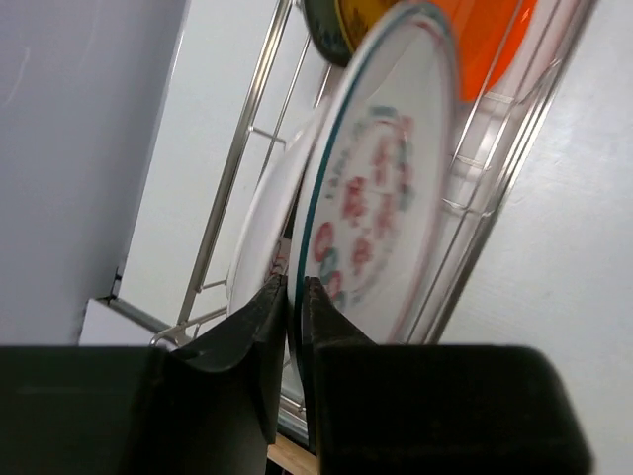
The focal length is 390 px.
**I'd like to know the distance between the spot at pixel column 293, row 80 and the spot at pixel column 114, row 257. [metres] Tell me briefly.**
Around 0.343m, point to point.

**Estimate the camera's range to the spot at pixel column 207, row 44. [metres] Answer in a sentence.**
The depth is 0.436m.

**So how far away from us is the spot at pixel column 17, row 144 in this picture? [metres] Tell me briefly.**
About 0.377m from the camera.

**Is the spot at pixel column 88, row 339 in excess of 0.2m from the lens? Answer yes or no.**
Yes.

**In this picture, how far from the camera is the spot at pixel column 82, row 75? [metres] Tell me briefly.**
0.406m or so.

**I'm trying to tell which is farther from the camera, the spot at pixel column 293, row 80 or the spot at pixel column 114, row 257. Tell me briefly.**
Looks like the spot at pixel column 114, row 257.

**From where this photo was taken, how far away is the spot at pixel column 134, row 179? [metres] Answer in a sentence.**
That's 0.498m.

